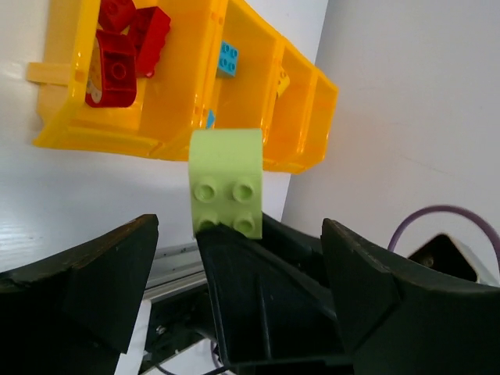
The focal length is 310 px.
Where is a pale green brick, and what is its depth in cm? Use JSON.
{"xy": [224, 156], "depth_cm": 13.1}
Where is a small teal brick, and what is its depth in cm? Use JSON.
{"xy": [228, 58], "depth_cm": 36.6}
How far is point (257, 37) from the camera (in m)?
0.371
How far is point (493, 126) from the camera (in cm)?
51.9
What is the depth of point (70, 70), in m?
0.199
